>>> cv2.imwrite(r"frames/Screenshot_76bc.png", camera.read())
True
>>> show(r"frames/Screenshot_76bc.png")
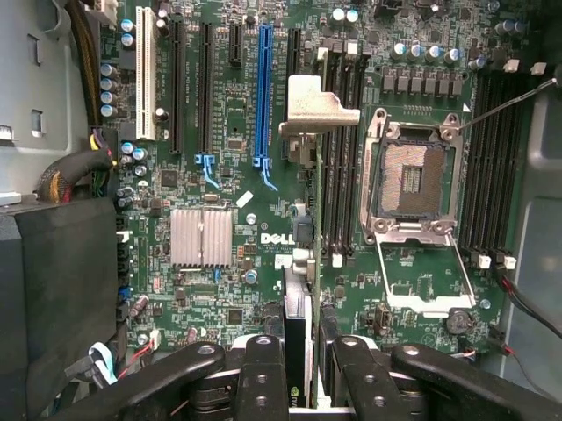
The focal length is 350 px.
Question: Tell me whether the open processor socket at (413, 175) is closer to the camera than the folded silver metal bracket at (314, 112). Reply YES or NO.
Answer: NO.

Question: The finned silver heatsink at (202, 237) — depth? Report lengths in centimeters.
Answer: About 25.8 centimetres.

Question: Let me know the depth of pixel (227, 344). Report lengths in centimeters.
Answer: About 27.6 centimetres.

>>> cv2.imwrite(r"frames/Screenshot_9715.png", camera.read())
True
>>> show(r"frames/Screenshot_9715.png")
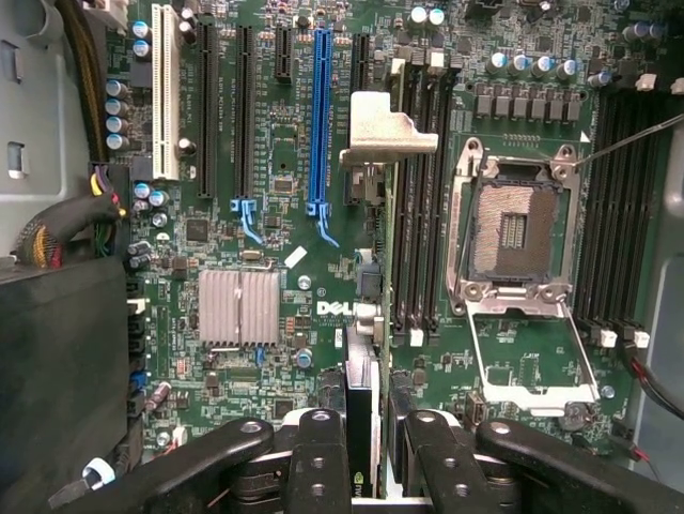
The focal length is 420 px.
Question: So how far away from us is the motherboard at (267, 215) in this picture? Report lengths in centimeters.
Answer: About 23.9 centimetres.

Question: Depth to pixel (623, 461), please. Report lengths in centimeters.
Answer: About 27.4 centimetres.

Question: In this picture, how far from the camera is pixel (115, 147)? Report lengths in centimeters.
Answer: About 22.1 centimetres.

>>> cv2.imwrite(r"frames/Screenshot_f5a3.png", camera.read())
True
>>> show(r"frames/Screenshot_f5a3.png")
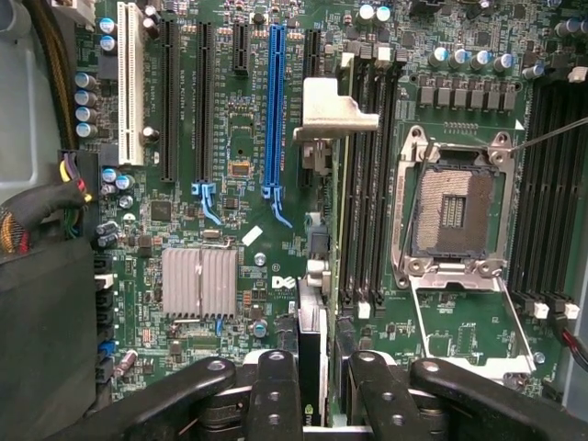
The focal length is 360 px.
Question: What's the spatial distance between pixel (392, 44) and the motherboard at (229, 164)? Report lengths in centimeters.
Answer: About 12.2 centimetres.

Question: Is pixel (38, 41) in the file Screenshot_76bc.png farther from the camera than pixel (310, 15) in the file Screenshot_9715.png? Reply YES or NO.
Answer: NO.

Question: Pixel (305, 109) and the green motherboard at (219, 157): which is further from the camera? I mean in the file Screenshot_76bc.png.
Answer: The green motherboard at (219, 157).

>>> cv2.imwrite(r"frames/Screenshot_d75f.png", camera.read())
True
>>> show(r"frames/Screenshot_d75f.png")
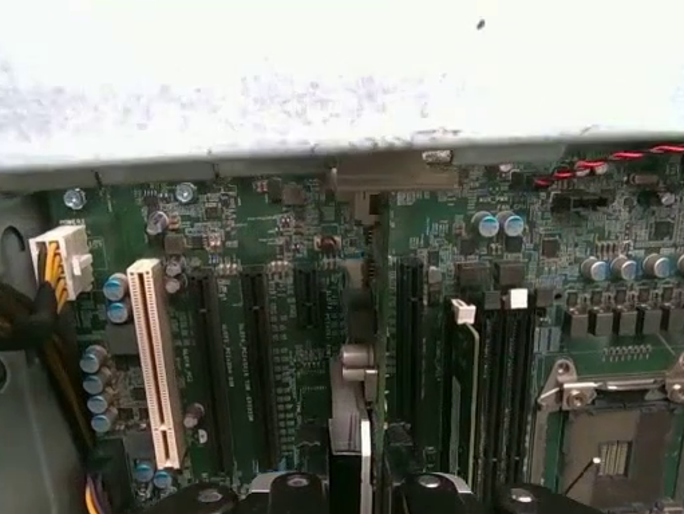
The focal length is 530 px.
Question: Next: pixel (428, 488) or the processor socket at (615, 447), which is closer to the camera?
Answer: Pixel (428, 488).

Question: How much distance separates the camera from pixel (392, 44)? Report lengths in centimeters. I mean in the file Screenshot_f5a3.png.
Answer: About 21.5 centimetres.

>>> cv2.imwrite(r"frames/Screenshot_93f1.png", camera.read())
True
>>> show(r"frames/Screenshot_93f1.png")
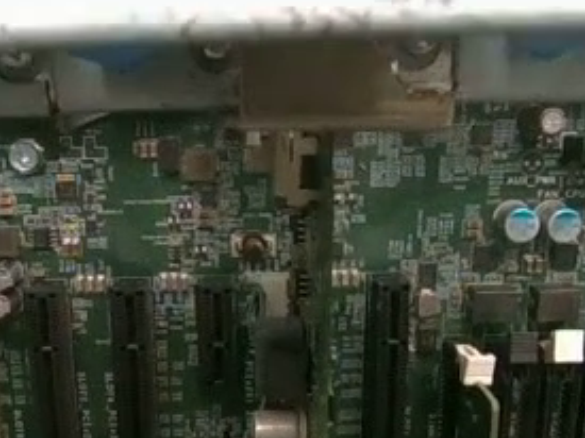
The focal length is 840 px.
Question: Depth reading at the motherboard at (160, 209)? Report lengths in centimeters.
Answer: About 19.8 centimetres.

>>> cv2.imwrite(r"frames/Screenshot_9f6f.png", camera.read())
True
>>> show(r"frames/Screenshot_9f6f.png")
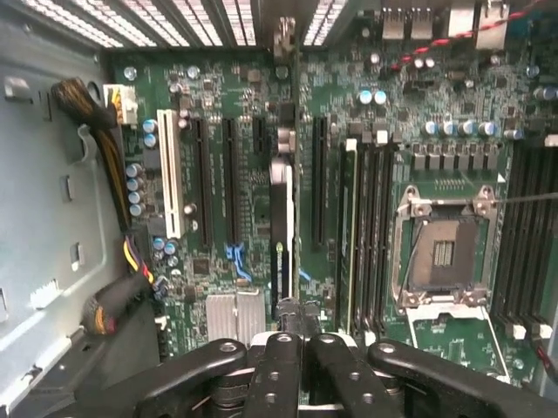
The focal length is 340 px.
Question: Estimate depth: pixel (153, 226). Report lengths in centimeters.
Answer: About 24.5 centimetres.

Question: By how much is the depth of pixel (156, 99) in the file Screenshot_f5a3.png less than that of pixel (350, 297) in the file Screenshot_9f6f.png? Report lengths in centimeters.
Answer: 5.1 centimetres.

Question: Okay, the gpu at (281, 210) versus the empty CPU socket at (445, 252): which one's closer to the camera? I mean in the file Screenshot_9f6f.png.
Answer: The gpu.

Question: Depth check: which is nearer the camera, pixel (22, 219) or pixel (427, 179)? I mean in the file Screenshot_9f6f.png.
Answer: Pixel (22, 219).

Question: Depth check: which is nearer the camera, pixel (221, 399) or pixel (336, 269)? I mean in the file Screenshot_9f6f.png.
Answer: Pixel (221, 399).

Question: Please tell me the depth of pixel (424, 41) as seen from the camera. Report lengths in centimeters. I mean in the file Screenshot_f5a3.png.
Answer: About 21.6 centimetres.

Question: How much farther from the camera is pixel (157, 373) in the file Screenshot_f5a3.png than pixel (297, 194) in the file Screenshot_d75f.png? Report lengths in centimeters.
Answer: 3.5 centimetres.

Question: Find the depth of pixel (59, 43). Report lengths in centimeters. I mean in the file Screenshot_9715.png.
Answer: About 19.6 centimetres.

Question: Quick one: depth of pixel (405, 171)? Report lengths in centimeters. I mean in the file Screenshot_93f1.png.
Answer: About 20.1 centimetres.

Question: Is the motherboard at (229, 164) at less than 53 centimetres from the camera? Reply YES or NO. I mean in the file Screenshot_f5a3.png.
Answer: YES.

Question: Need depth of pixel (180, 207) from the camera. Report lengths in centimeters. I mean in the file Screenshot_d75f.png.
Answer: About 19.9 centimetres.

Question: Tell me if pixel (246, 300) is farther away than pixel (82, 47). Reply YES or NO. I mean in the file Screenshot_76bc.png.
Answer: YES.

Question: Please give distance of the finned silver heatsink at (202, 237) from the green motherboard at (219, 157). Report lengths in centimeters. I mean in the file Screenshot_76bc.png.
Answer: About 6.1 centimetres.

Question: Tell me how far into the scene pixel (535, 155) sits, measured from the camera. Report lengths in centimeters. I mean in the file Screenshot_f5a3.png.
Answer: About 22.6 centimetres.

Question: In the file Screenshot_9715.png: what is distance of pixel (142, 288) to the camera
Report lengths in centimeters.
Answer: About 23.9 centimetres.

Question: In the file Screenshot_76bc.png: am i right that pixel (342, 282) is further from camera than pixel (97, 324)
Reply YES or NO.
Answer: YES.

